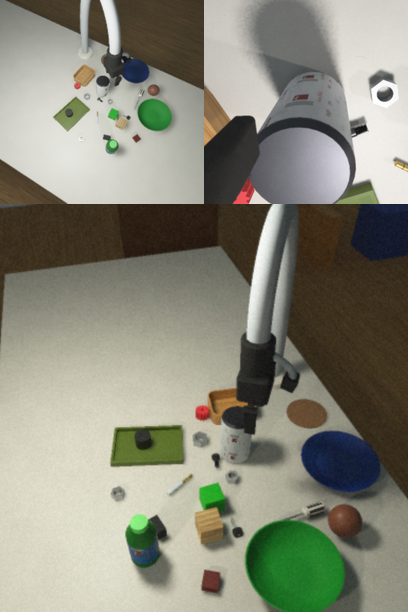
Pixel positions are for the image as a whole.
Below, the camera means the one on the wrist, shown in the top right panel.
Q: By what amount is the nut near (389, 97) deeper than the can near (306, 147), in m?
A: 0.103 metres
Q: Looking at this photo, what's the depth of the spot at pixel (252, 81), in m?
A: 0.260 metres
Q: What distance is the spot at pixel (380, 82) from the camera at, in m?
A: 0.232 metres
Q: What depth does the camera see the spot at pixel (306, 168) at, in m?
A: 0.145 metres
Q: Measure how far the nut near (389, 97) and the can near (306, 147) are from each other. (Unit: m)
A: 0.136 metres
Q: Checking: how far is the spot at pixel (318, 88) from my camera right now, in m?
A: 0.194 metres
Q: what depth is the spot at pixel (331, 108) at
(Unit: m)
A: 0.165 metres
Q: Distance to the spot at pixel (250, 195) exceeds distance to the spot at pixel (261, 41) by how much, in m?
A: 0.043 metres
